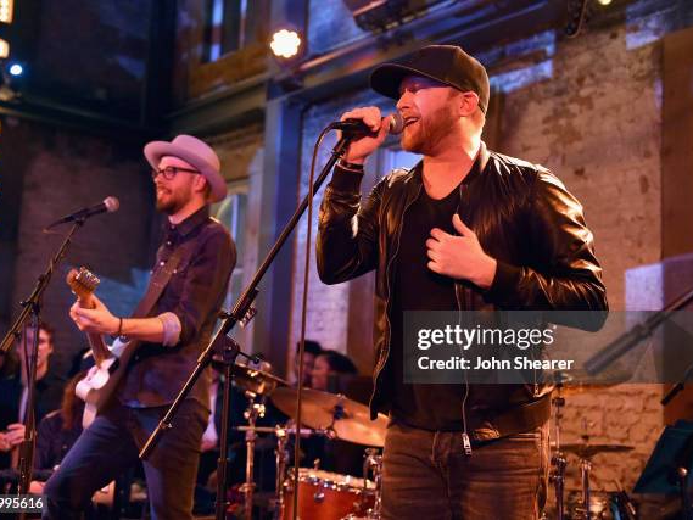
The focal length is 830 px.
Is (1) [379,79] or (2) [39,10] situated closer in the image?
(1) [379,79]

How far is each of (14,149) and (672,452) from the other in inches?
368

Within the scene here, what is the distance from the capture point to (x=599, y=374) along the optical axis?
5.61 m

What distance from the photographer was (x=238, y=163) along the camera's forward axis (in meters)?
11.5

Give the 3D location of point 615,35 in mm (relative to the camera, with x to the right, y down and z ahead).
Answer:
(2276, -1896, 7045)

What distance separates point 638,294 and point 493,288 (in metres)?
4.54

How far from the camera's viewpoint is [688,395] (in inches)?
238

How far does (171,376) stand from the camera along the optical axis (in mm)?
3908

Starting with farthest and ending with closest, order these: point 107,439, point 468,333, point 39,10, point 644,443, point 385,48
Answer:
1. point 39,10
2. point 385,48
3. point 644,443
4. point 107,439
5. point 468,333

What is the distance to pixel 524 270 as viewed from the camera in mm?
2389

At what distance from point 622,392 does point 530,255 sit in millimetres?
4471

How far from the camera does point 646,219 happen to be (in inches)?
257

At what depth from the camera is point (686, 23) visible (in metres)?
6.56

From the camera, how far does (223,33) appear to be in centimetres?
1244

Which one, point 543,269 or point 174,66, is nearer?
point 543,269

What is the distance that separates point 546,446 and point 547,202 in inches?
28.5

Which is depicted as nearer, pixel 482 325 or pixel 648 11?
pixel 482 325

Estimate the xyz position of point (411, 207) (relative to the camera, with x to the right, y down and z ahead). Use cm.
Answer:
(21, -17, 271)

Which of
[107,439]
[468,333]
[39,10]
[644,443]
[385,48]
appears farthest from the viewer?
[39,10]

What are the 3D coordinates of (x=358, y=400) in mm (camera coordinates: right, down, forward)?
(101, 1167, 6916)

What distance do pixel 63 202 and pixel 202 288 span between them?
8461mm

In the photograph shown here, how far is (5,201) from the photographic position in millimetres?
11014

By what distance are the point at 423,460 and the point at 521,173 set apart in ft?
3.08
